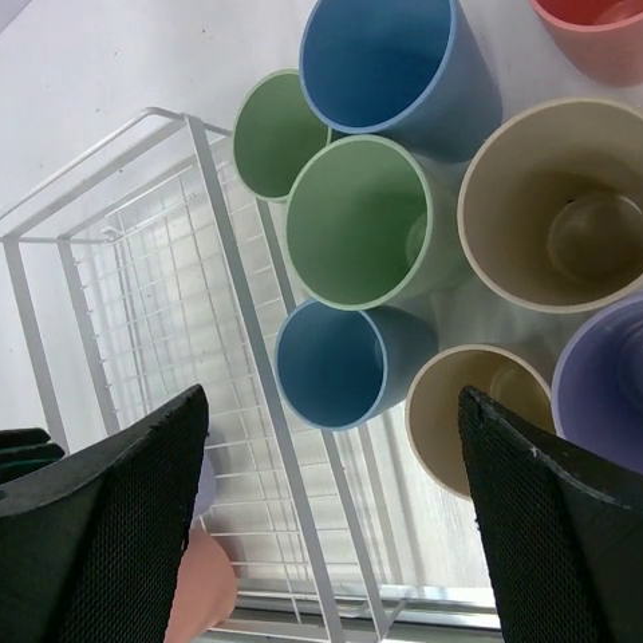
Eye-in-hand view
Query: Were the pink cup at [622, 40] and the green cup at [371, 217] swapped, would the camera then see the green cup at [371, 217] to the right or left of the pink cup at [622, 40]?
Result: right
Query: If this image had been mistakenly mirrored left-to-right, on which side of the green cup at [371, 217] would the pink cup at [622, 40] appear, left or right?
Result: left
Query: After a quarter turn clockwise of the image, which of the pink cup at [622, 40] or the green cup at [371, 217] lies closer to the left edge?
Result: the green cup
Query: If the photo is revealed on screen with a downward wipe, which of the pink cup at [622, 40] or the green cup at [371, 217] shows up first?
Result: the pink cup
